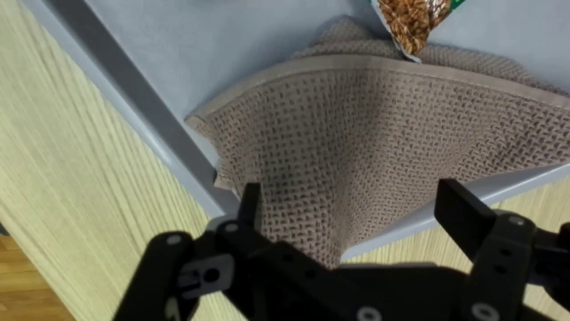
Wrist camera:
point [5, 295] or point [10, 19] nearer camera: Point [10, 19].
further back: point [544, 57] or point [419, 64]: Point [544, 57].
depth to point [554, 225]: 29.4 centimetres.
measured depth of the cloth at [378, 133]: 20.2 centimetres.
